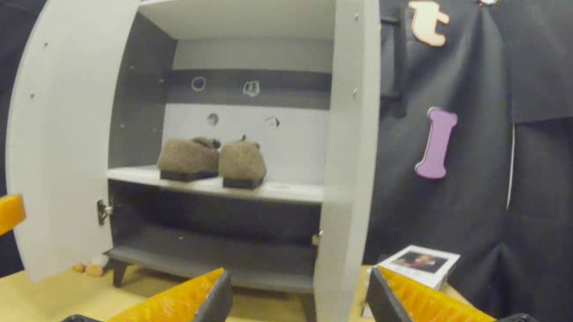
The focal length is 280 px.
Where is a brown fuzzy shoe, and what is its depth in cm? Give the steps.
Pixel: (239, 159)
Edge pixels: (219, 171), (263, 158)
Size in pixels = sqrt((263 - 219)^2 + (171 - 158)^2) = 46 px
Physical size: about 7.9 cm
Depth = focal length * physical size / size in pixels = 280 * 7.9 / 46 = 48.1 cm
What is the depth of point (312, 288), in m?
0.479
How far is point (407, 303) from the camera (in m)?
0.107
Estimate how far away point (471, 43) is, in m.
0.917
